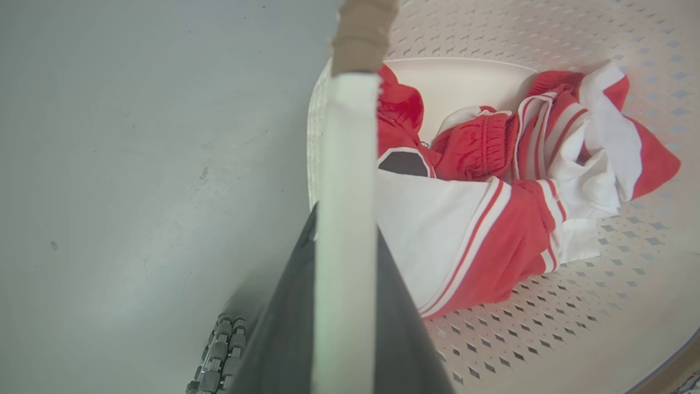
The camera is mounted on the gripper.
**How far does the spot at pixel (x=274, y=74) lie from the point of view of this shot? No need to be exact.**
That's 412 millimetres.

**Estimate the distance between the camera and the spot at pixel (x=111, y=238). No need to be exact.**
395 millimetres, roughly.

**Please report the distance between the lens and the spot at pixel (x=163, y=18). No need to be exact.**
374 millimetres, roughly.

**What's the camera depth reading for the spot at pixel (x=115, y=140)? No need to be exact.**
It's 385 millimetres away.

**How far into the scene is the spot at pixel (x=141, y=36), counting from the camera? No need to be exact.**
Estimated at 372 millimetres.

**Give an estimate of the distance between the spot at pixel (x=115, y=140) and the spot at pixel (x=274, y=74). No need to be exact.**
Roughly 255 millimetres in a straight line.

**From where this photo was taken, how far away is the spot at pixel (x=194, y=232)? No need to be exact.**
Maybe 420 millimetres.

